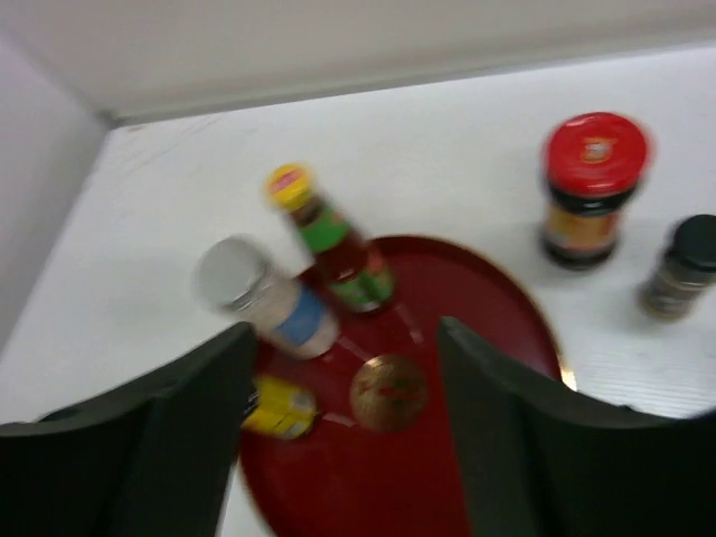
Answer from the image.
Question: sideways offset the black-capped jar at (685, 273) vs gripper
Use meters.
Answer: 0.215 meters right.

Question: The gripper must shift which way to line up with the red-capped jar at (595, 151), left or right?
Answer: Right.

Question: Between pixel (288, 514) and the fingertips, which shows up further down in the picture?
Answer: Pixel (288, 514).

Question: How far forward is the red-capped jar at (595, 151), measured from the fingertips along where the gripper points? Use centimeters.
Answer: About 16.5 centimeters.

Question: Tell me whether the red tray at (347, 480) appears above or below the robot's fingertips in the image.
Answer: Below.

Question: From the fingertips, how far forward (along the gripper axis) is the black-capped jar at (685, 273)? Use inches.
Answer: About 3.8 inches.

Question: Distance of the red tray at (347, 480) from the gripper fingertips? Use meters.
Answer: About 0.282 meters.

